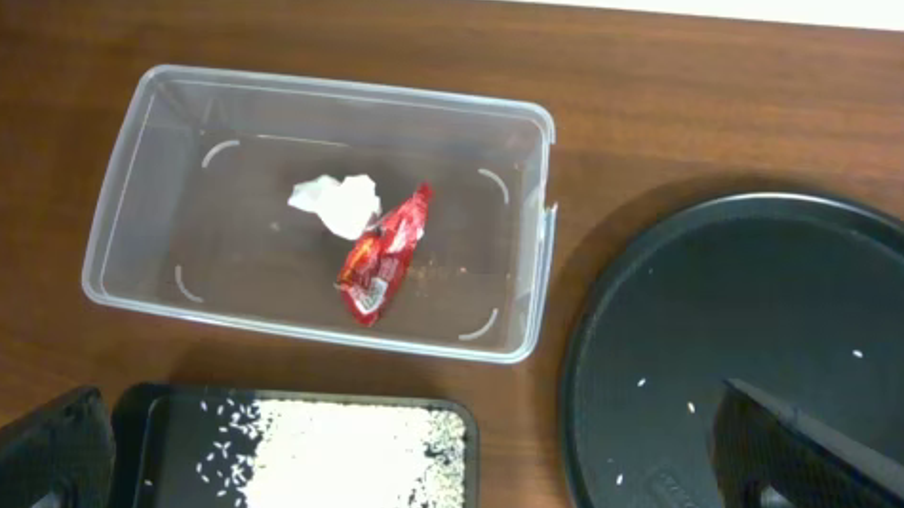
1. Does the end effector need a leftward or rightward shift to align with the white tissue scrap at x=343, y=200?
left
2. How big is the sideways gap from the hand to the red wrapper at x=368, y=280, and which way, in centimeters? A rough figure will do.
4 centimeters to the left
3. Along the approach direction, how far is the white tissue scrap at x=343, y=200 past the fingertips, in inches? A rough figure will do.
~15 inches
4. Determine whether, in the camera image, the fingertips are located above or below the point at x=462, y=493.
above
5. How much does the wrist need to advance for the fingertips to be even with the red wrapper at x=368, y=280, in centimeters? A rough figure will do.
~34 centimeters
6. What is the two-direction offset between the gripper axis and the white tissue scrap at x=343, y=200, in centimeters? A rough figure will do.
6 centimeters to the left and 15 centimeters down
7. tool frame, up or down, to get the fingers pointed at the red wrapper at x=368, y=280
down
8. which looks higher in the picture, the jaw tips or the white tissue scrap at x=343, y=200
the white tissue scrap at x=343, y=200
